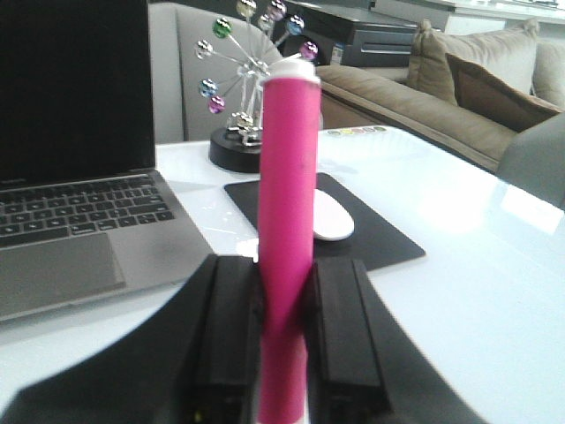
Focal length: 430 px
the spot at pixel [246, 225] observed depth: 481 millimeters
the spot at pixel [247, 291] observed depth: 98 millimeters
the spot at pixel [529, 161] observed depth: 829 millimeters
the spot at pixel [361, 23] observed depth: 1725 millimeters
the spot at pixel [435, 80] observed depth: 1556 millimeters
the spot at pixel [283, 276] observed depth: 107 millimeters
